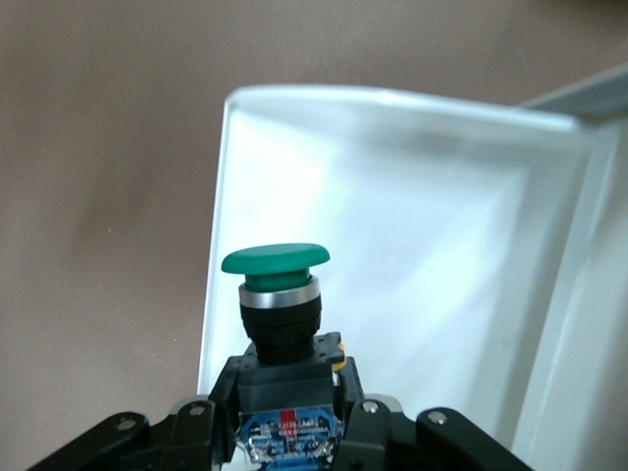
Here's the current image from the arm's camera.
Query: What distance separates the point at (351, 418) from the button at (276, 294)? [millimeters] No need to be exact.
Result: 43 mm
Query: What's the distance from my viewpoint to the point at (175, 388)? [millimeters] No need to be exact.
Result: 343 mm
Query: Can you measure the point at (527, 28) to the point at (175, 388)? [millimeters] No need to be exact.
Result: 417 mm
